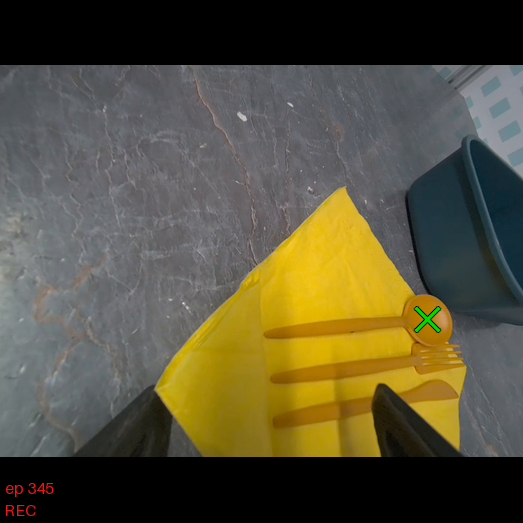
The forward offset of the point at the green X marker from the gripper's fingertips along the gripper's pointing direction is 9.4 cm.
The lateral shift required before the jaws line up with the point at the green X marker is 13.5 cm to the right.
